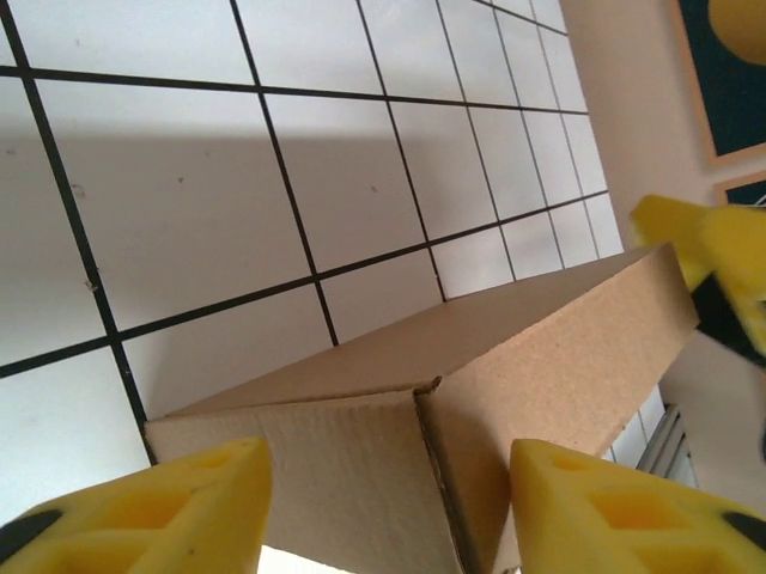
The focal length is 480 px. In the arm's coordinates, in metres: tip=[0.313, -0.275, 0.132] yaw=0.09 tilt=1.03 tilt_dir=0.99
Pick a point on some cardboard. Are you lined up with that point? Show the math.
Cardboard: at (389, 429)
Going straight down, the gripper lands at: (168, 443)
Gap right in the image ≈ 0.004 m
Gap up in the image ≈ 0.007 m
Image right, in the arm's axes = (cos(yaw), sin(yaw)) = (cos(0.09), sin(0.09)) = (0.996, 0.090)
Image up, in the arm's axes = (-sin(yaw), cos(yaw)) = (-0.090, 0.996)
Move = gap right × image right + gap up × image up = 0.004 × (0.996, 0.090) + 0.007 × (-0.090, 0.996) = (0.003, 0.007) m
Target = tip + move = (0.313, -0.275) + (0.003, 0.007) = (0.316, -0.268) m
Length of the move = √(0.003² + 0.007²) = 0.008 m
Lined up (within 0.02 m)? 0.008 < 0.02, so yes
